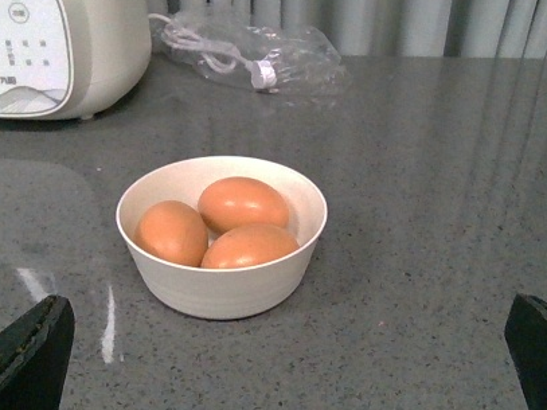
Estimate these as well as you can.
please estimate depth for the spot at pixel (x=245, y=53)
Depth: 63.2 centimetres.
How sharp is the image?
Fairly clear, slightly soft
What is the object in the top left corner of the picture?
It is part of a rounded white appliance with a control panel on its front.
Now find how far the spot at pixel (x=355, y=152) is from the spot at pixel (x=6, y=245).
~29.2 centimetres
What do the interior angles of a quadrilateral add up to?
They add up to 360 degrees.
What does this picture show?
A white bowl of brown eggs sits on a dark grey speckled surface, with a white appliance and a clear plastic bag behind it and dark gripper fingers at the bottom corners.
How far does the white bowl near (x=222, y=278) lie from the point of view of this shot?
Close to 26.1 centimetres.
